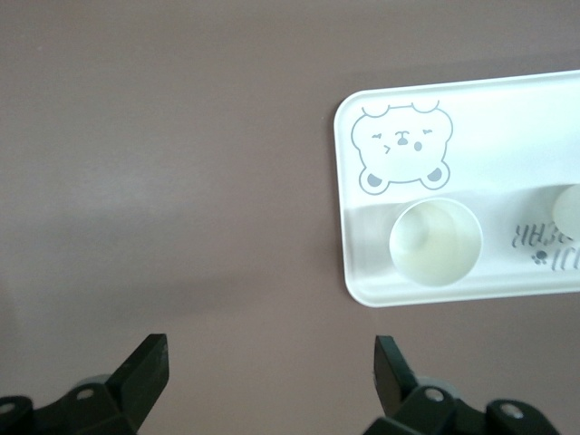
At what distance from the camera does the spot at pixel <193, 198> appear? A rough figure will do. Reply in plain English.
15 inches.
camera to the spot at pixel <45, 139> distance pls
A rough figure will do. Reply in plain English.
Close to 15 inches.
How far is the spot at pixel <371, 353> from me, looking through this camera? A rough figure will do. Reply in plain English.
I'd say 15 inches.
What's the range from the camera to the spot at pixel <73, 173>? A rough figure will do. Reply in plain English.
It's about 15 inches away.
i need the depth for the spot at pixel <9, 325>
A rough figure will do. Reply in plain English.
I'd say 16 inches.
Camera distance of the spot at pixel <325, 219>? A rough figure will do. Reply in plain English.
I'd estimate 15 inches.
